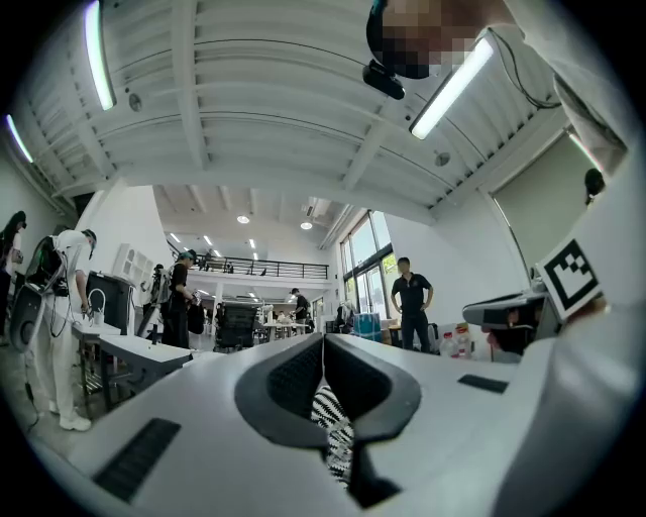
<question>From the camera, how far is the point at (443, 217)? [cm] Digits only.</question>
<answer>243.5</answer>
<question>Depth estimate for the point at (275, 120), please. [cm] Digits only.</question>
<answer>124.9</answer>
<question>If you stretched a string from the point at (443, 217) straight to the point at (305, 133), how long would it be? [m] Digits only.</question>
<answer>2.777</answer>
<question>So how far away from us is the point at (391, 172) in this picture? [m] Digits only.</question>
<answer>1.922</answer>
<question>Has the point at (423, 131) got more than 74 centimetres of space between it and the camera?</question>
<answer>yes</answer>
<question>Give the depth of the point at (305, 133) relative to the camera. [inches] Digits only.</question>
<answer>56.4</answer>
